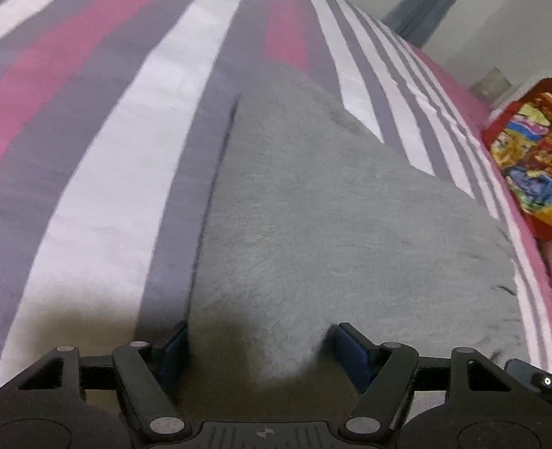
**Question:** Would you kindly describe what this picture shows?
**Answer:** A plain grey piece of fabric lies on a sheet with grey, white and pink stripes, with a brightly patterned item at the right edge and dark gripper parts along the bottom.

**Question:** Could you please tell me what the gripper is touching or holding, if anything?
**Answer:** Apparently nothing

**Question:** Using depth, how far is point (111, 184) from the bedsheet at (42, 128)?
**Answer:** 5.8 cm

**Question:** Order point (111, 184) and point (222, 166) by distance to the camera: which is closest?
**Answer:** point (111, 184)

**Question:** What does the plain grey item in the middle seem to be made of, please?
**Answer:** Soft fabric

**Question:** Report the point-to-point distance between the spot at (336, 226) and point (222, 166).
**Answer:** 7.7 cm

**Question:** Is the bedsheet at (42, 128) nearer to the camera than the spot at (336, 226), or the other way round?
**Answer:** the bedsheet

